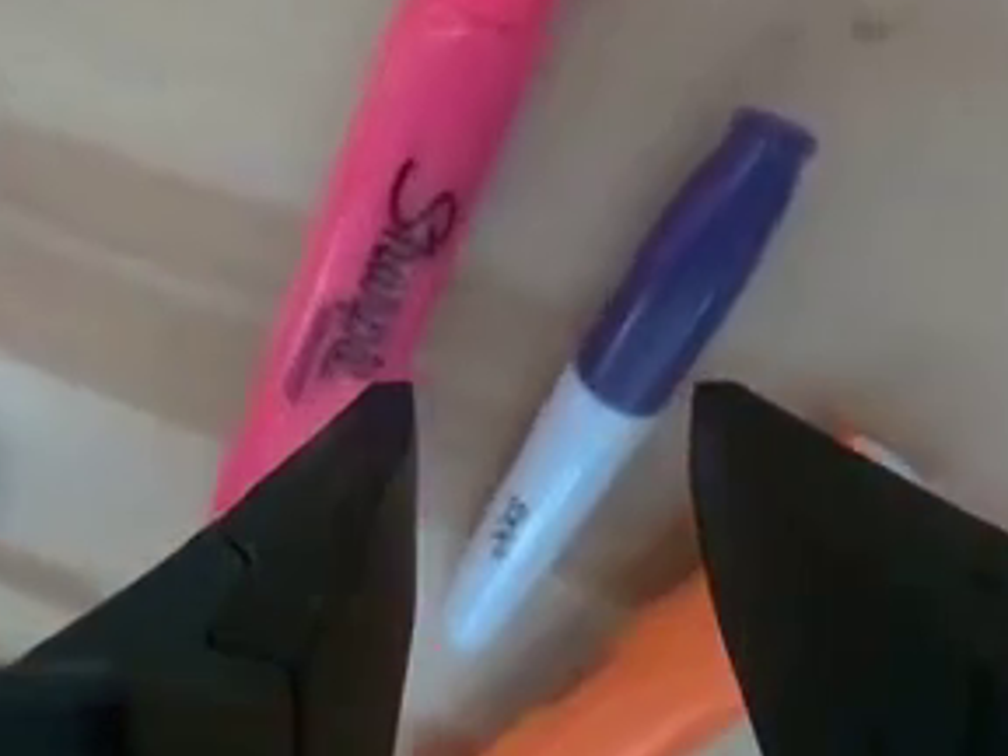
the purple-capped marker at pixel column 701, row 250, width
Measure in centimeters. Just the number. 1.1
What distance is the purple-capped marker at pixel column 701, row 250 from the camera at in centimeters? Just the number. 12.1
